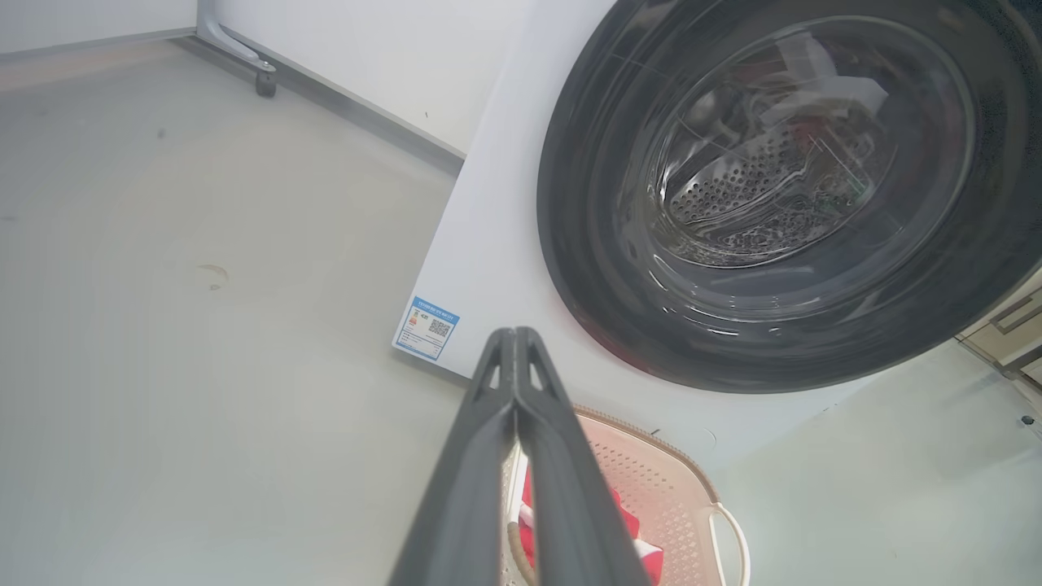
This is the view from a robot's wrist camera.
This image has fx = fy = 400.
What horizontal direction, left or right, takes the blue-edged label to the handle in this picture?
a: left b: right
Answer: b
The handle stays where it is. Does the blue-edged label need to move up or down in the image to get there?
a: down b: up
Answer: a
Is the blue-edged label too wide for the jaws at an opening of 5 inches?
a: Yes b: No
Answer: b
